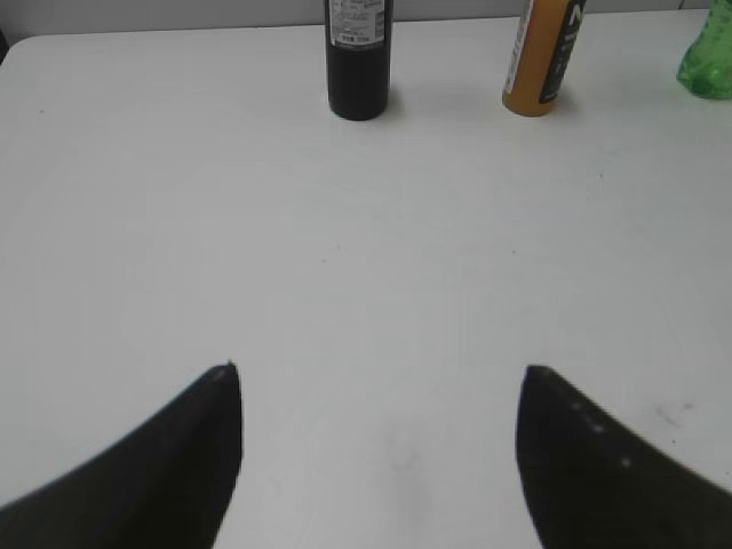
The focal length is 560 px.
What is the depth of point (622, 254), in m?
0.460
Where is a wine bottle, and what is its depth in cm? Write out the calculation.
Location: (358, 58)
Edges: (326, 60), (390, 60)
Size in the image = 390 - 326 = 64 px
Actual size ≈ 6.0 cm
Depth = focal length × actual size / size in the image = 560 × 6.0 / 64 = 52.5 cm
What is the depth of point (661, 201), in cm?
50.3
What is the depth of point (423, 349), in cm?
39.7
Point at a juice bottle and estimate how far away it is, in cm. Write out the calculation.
Location: (548, 58)
Edges: (515, 45), (568, 62)
Size in the image = √((568 - 515)² + (62 - 45)²) = 56 px
Actual size ≈ 5.2 cm
Depth = focal length × actual size / size in the image = 560 × 5.2 / 56 = 52.0 cm
